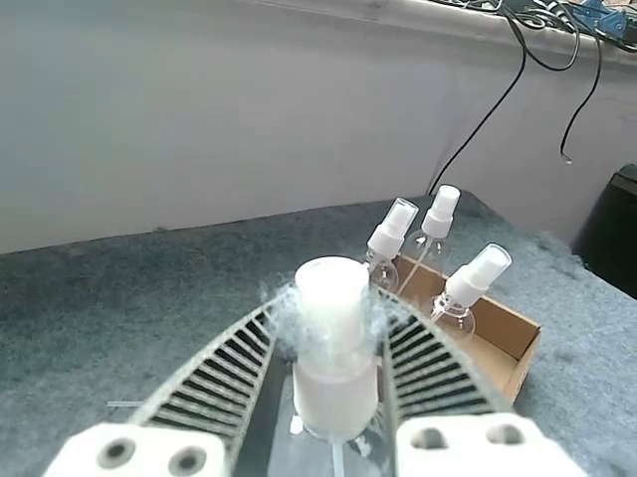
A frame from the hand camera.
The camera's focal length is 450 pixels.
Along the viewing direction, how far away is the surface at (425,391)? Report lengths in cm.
8.9cm

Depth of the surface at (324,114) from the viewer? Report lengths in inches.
20.7in

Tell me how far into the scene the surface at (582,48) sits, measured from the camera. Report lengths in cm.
68.4cm

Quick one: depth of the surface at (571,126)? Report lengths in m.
0.819m

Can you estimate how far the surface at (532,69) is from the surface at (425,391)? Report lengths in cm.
71.6cm

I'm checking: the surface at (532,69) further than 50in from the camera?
No

